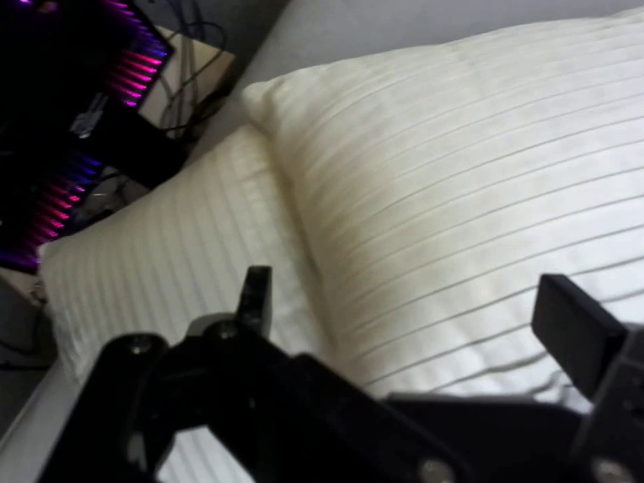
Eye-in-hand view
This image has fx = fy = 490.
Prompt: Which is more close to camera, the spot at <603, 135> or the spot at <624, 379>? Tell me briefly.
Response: Going with the spot at <624, 379>.

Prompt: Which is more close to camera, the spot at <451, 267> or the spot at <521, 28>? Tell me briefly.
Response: Going with the spot at <451, 267>.

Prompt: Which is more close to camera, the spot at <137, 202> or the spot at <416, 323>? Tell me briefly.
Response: Going with the spot at <416, 323>.

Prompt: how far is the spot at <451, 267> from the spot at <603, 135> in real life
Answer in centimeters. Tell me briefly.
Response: Somewhere around 11.0 cm.

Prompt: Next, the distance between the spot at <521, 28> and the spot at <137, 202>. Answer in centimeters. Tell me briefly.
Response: My estimate is 30.7 cm.

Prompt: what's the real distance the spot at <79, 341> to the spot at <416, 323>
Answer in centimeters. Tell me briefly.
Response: Around 25.7 cm, point to point.

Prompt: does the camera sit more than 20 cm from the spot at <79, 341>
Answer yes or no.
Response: yes

